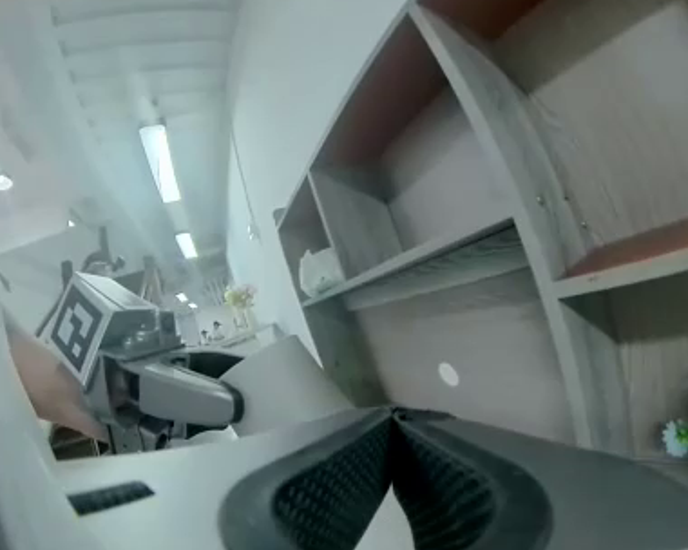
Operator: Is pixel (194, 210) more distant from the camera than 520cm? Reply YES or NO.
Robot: NO.
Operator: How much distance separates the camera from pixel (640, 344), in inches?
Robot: 7.2
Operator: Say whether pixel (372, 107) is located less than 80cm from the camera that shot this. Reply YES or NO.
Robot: YES.
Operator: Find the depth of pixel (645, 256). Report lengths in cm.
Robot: 10.5
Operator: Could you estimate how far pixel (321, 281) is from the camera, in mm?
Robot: 586
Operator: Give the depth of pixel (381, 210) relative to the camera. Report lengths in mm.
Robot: 507
